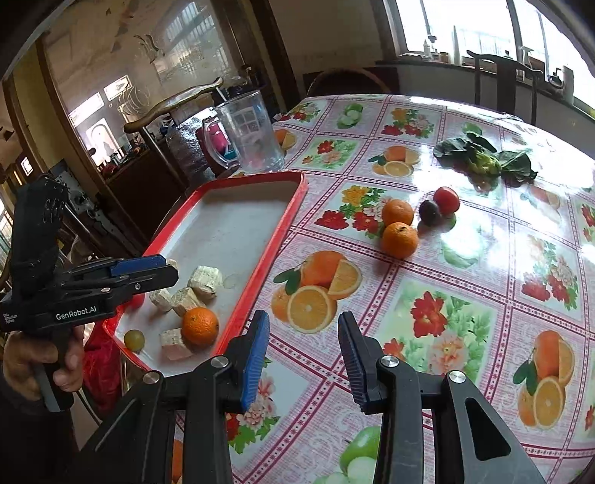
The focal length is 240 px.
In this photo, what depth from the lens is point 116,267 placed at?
6.96 inches

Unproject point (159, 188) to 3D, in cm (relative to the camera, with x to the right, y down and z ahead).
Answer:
(-72.8, -29.1, 107.2)

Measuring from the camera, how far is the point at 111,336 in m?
0.208

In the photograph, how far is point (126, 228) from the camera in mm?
1041

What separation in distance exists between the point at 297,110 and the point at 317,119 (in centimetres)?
7.1

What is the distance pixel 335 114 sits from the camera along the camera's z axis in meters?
0.450

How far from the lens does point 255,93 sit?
31.2cm

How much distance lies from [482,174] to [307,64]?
1.818 metres

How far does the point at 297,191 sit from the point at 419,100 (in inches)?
14.29

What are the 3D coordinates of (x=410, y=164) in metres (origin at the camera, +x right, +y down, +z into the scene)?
(0.170, -0.119, 0.314)

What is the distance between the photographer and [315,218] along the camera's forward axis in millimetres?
288

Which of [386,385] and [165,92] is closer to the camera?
[386,385]

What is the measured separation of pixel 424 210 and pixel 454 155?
15.7 centimetres

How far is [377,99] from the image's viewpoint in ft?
1.384

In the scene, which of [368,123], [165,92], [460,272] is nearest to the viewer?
[460,272]

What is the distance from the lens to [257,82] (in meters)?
1.362

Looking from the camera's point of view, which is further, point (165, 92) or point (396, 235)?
point (165, 92)

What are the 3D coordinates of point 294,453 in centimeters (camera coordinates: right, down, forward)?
(-0.3, 15.2, 11.8)

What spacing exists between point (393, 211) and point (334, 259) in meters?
0.079

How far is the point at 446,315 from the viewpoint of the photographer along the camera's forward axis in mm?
160

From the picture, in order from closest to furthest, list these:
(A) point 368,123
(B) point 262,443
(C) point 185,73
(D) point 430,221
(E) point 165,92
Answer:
(B) point 262,443, (D) point 430,221, (A) point 368,123, (C) point 185,73, (E) point 165,92

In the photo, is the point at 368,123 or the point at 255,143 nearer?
the point at 255,143

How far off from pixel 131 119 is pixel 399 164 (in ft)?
16.498
